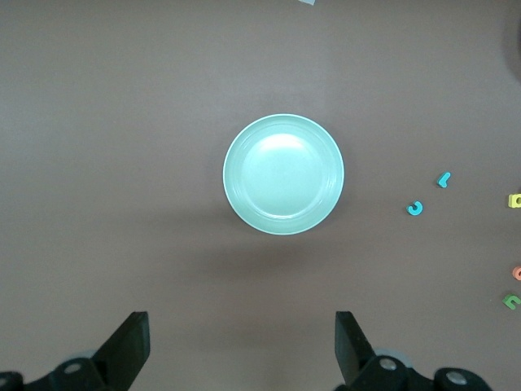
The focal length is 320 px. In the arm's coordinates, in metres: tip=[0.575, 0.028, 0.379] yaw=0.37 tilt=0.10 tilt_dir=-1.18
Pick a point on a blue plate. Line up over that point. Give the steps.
Blue plate: pixel (282, 171)
Going straight down, the gripper lands at: (256, 194)
Offset right in the picture: about 0.045 m
Offset up in the picture: about 0.037 m
Picture right, in the arm's axes = (cos(yaw), sin(yaw)) = (cos(0.37), sin(0.37)) = (0.932, 0.362)
Picture up, in the arm's axes = (-sin(yaw), cos(yaw)) = (-0.362, 0.932)
Move = offset right * picture right + offset up * picture up = 0.045 * (0.932, 0.362) + 0.037 * (-0.362, 0.932) = (0.029, 0.051) m
Target = tip + move = (0.575, 0.028) + (0.029, 0.051) = (0.604, 0.079) m
Distance to move = sqrt(0.029^2 + 0.051^2) = 0.059 m
Already lined up (within 0.02 m)? 0.059 >= 0.02, so no
